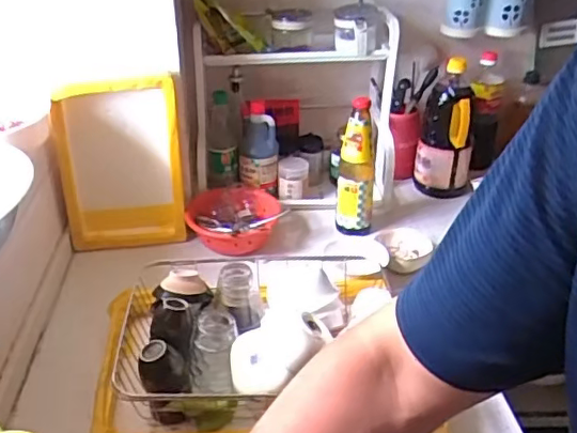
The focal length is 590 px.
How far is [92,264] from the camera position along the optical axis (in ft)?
3.808

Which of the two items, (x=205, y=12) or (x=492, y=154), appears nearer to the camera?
(x=205, y=12)

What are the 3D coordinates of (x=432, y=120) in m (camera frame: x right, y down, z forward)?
(0.306, -0.208, 1.305)

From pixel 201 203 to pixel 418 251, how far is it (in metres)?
0.434

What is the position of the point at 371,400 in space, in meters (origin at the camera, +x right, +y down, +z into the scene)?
(0.057, 0.129, 0.436)

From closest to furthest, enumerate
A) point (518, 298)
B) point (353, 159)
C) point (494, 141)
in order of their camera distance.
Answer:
point (518, 298), point (353, 159), point (494, 141)

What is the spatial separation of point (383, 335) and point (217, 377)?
41.9 centimetres

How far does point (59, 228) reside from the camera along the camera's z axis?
1.103 m

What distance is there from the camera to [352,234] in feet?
3.952

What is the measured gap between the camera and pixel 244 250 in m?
1.145

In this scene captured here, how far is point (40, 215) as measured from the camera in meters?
1.048

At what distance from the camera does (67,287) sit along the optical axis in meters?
1.091

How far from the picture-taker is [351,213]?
118.3cm

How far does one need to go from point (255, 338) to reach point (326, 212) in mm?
568

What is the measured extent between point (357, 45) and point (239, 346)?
26.58 inches

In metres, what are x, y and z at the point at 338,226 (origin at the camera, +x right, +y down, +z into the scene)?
(0.101, 0.019, 1.258)

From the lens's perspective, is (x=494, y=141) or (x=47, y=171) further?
(x=494, y=141)

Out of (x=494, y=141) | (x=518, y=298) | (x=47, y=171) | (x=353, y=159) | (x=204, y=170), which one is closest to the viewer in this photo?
(x=518, y=298)

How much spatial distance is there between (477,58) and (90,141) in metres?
0.886

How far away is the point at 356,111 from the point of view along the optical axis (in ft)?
3.612

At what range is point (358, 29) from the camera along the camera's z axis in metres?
1.175

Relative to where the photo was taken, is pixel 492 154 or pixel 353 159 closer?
pixel 353 159

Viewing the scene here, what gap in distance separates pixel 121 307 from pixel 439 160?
0.737 m
